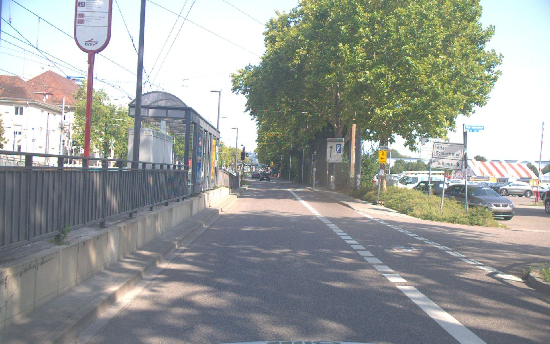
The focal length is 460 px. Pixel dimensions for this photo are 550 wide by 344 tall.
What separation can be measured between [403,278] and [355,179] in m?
27.2

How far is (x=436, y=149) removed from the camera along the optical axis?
18.5 metres

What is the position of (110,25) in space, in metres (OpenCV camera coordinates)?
(-2.47, -2.00, 6.77)

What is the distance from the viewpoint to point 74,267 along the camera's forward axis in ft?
17.5

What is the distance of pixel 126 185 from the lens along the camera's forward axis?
7.64 metres

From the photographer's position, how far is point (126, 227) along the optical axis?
716 centimetres

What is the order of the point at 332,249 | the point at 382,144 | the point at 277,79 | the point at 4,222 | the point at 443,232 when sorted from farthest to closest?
1. the point at 277,79
2. the point at 382,144
3. the point at 443,232
4. the point at 332,249
5. the point at 4,222

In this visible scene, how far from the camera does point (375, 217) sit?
50.7 feet

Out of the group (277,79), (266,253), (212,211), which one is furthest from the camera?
(277,79)

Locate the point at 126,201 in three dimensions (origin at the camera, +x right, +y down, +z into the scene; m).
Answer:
(-2.55, 0.51, 7.68)

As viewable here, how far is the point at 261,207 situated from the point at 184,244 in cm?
938

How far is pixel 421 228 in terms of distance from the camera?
1284cm

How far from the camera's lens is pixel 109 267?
6162 mm

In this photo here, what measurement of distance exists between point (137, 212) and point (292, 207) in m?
11.5

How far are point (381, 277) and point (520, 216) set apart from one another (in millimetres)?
16684

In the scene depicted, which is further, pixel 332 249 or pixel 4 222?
pixel 332 249

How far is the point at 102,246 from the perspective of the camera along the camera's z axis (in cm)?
614

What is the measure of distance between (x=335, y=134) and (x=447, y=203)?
73.2ft

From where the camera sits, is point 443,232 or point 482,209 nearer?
point 443,232

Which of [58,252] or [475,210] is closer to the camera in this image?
[58,252]

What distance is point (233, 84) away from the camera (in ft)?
139

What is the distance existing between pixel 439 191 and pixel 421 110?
402 centimetres

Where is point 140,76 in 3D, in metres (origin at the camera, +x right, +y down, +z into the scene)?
(-2.62, -1.67, 8.72)
